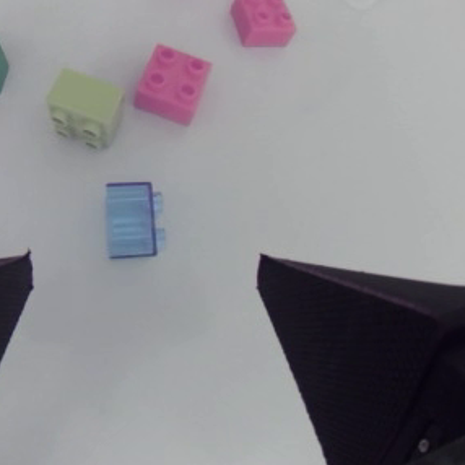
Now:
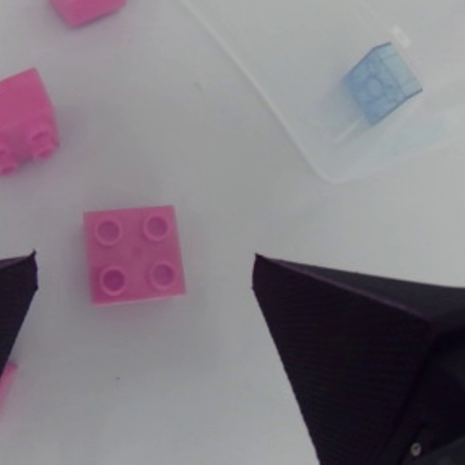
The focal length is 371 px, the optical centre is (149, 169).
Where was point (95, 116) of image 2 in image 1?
out of view
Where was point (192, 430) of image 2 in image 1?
[312, 124]
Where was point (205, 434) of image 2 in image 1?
[320, 129]
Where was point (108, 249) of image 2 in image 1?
[252, 6]
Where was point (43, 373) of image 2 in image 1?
[219, 83]
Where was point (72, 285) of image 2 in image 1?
[228, 37]
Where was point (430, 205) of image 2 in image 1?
[420, 36]
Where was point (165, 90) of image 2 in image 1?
out of view
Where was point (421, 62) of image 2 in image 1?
out of view
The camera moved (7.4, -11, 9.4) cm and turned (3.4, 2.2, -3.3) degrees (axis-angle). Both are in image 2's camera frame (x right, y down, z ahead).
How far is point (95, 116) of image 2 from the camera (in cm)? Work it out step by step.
Match in image 1: out of view, so can't triangulate
Estimated depth: about 15.5 cm
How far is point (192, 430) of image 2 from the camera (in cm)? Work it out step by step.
Match in image 1: (312, 124)
Lens distortion: too large to triangulate
Estimated depth: about 11.7 cm
